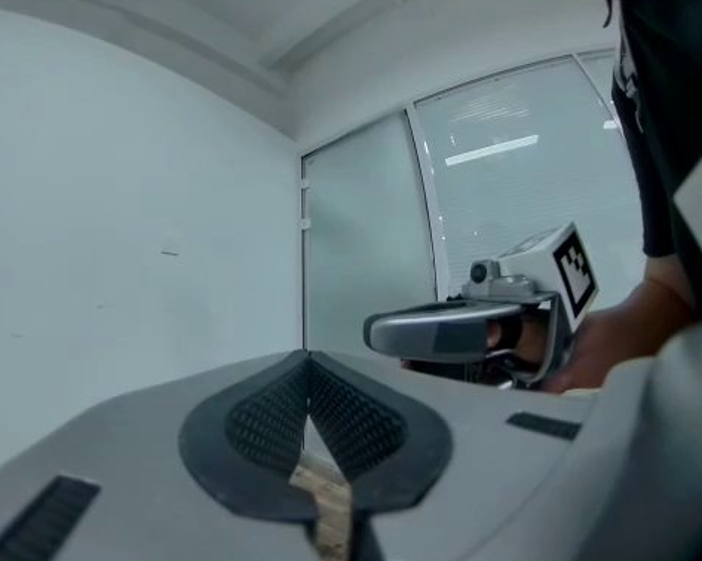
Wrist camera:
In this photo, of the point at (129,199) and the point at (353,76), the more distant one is the point at (353,76).
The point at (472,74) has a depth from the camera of 1033 mm.
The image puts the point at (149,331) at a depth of 797 mm.
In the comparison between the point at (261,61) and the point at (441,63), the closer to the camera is the point at (441,63).
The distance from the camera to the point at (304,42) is 1543 mm.
